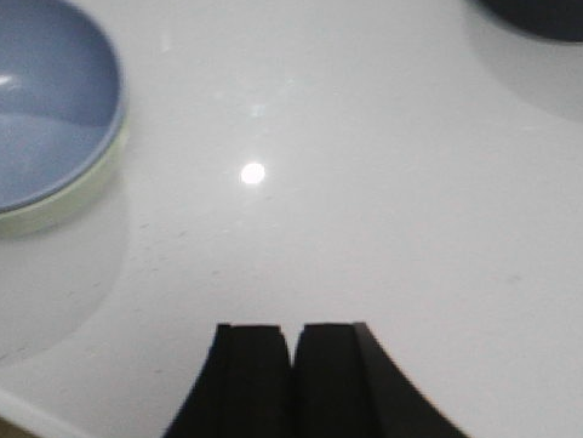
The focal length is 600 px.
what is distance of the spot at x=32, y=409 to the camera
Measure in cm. 30.2 cm
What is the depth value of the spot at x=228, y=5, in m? 0.453 m
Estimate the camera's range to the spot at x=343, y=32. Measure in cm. 44.9 cm
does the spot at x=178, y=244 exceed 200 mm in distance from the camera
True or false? true
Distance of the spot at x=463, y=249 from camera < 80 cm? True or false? true
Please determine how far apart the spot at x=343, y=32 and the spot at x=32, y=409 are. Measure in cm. 32.6 cm
